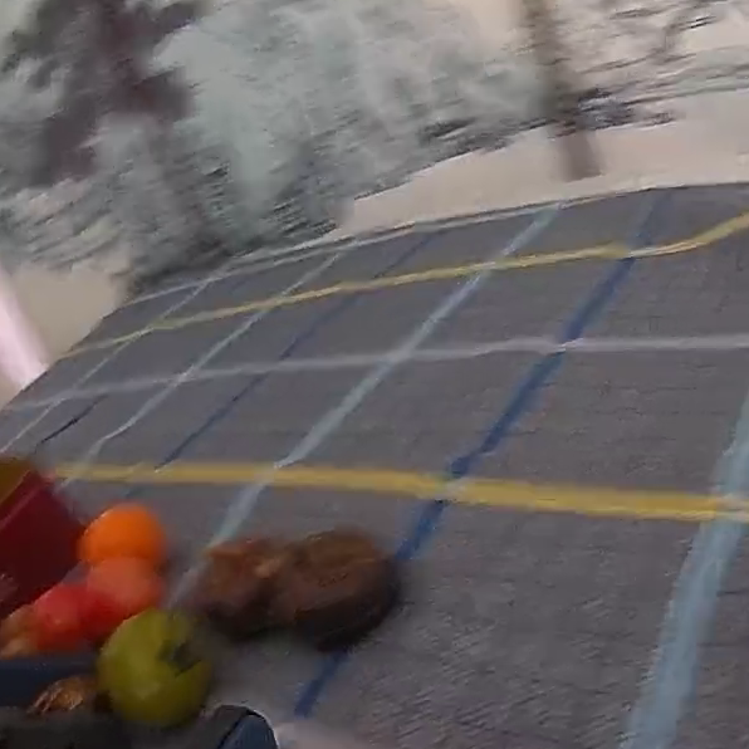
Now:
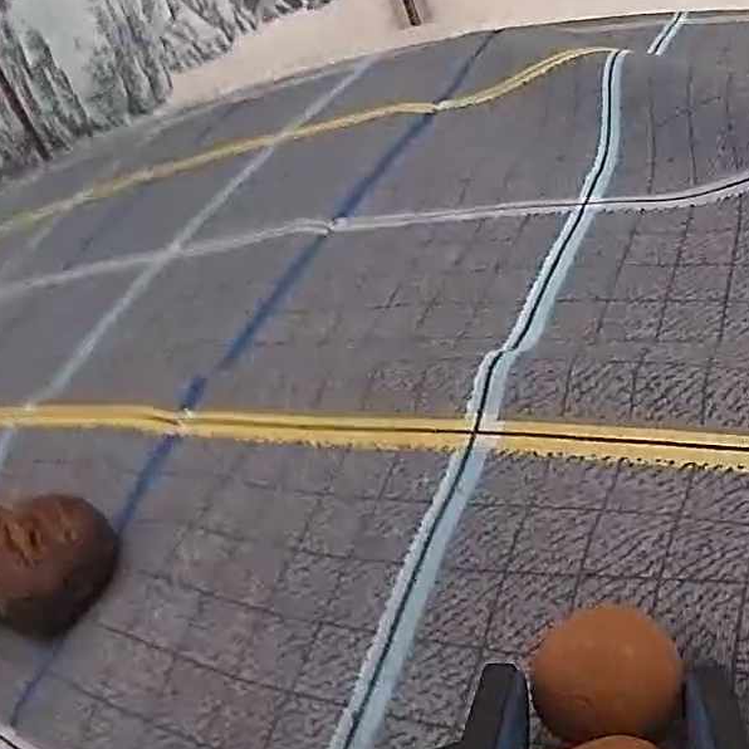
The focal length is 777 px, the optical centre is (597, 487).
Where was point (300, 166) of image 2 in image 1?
[514, 295]
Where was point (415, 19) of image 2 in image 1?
[584, 170]
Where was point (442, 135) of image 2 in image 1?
[647, 277]
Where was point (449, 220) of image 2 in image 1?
[669, 349]
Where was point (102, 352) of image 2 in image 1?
[343, 431]
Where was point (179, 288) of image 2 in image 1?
[416, 387]
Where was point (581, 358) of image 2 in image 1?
out of view
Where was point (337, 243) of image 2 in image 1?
[572, 359]
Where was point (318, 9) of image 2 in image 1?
[488, 154]
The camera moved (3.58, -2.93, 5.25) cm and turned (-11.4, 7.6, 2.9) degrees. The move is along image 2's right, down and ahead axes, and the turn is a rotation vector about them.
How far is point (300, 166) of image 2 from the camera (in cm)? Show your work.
Same point in image 1: (514, 295)
Lens distortion: too large to triangulate
Depth ≈ 33.5 cm
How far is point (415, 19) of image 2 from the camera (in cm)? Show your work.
Same point in image 1: (584, 170)
Lens distortion: too large to triangulate
Depth ≈ 59.9 cm
